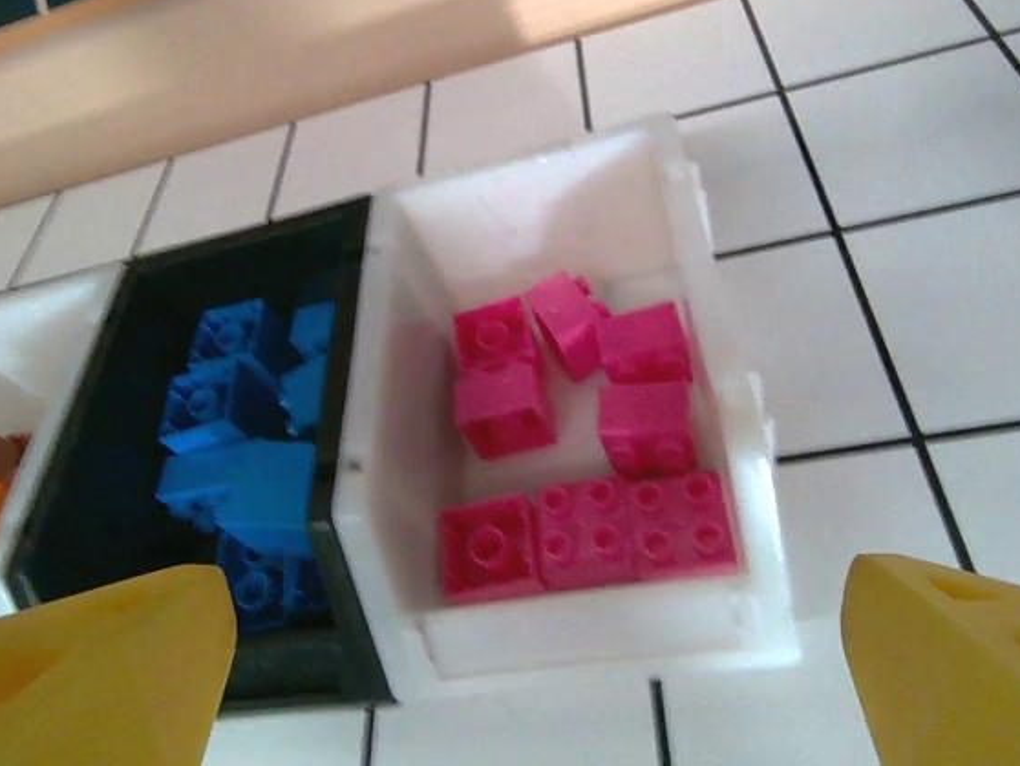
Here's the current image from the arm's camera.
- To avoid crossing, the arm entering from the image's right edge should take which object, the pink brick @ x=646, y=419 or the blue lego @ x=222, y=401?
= the pink brick
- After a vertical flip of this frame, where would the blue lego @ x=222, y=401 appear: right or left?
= left
